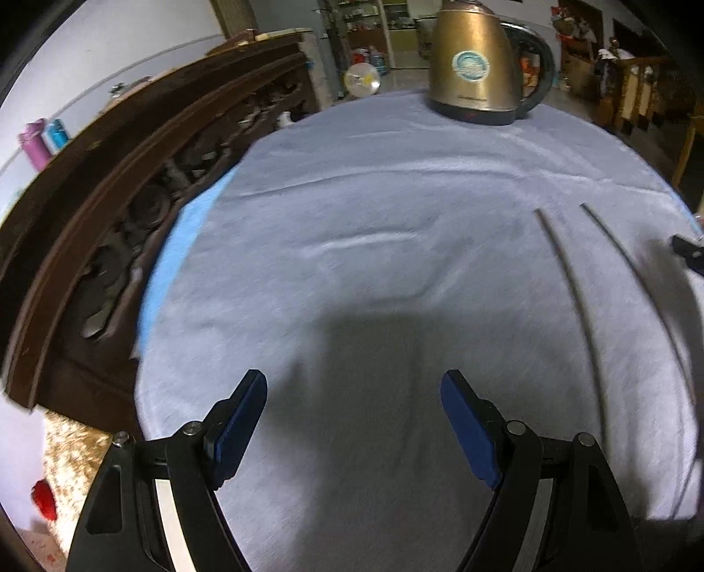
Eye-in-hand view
**Question:** In this picture, how far from the camera is point 134,184? A rough figure will do.
**Answer:** 21 cm

**Question:** Pick the farther one: point 265,141 or point 577,257.
**Answer:** point 265,141

**Question:** How much distance lies between point 134,184 and point 577,257, point to point? A rough figure will do.
**Answer:** 44 cm

